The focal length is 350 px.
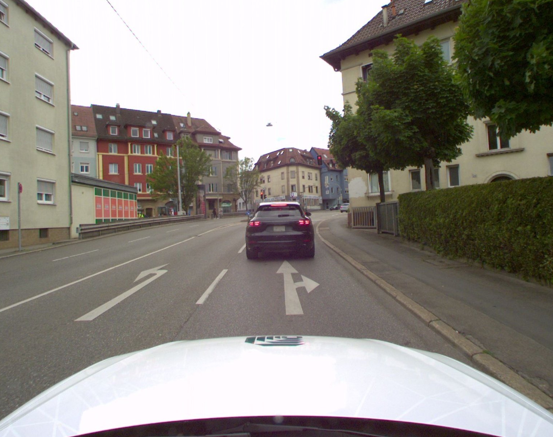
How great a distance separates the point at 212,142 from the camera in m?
69.2

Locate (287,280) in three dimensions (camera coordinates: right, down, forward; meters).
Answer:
(0.22, 1.21, 7.06)

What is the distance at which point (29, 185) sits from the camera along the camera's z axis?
18.1 meters

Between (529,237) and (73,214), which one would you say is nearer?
(529,237)

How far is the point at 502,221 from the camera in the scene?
5.92 m

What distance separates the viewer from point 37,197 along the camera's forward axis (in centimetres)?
1864

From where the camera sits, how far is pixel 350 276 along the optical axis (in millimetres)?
7295

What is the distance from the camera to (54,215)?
2004 cm

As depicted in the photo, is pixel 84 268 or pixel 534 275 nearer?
pixel 534 275

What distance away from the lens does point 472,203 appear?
6.82 metres

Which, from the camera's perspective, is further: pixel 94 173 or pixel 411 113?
pixel 94 173

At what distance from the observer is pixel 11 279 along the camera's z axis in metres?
8.61

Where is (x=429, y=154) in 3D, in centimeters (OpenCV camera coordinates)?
(409, -171, 947)

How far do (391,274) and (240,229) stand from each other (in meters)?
16.9

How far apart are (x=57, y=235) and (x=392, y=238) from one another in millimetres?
18689

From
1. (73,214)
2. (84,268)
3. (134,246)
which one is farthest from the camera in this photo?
(73,214)

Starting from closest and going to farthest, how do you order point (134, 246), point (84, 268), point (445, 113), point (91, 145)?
point (445, 113) < point (84, 268) < point (134, 246) < point (91, 145)

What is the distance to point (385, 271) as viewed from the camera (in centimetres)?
753

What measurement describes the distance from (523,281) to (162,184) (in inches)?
1630

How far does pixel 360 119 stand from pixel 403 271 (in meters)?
4.83

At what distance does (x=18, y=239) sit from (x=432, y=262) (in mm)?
16231

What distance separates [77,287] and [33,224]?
14427mm

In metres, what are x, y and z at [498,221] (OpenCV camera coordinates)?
(3.74, 0.03, 6.02)
